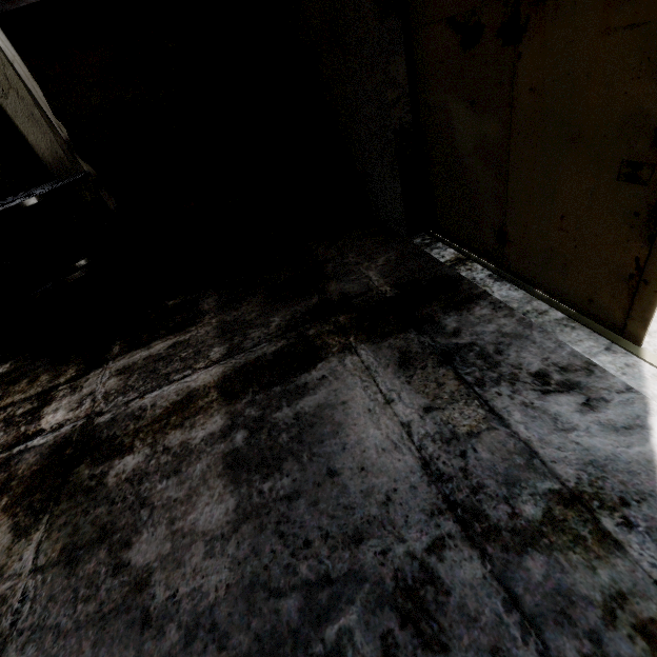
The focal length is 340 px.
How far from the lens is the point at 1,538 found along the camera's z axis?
2575 millimetres

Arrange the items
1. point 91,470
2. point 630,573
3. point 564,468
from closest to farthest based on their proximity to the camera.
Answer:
point 630,573 < point 564,468 < point 91,470

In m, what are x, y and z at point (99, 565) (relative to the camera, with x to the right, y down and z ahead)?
(-1.49, 1.55, 2.20)

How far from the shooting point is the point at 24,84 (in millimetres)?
4907

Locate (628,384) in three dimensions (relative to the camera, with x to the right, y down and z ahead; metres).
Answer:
(1.93, 0.37, 2.15)

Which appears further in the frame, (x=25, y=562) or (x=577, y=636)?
(x=25, y=562)

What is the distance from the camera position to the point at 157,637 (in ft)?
5.92

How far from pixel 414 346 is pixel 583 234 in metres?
1.45

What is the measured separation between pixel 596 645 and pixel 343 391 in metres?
1.87

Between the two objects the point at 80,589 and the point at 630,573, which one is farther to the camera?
the point at 80,589

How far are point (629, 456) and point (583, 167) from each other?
5.84 feet

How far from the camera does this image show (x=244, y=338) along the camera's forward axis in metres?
3.74

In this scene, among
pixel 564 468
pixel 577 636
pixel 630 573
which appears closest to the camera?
pixel 577 636

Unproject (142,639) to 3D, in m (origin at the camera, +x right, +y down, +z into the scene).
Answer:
(-1.00, 1.68, 1.82)

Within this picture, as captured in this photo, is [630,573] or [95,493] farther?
[95,493]

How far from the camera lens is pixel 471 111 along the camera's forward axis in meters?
2.91

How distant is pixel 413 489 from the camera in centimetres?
203

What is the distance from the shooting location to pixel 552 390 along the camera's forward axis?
7.45 feet

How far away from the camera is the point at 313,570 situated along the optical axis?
1.85 meters

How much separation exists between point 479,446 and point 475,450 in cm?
4

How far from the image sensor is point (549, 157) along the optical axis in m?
2.38

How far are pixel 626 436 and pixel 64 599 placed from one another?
3.52 meters

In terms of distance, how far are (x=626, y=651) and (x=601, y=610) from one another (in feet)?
0.43
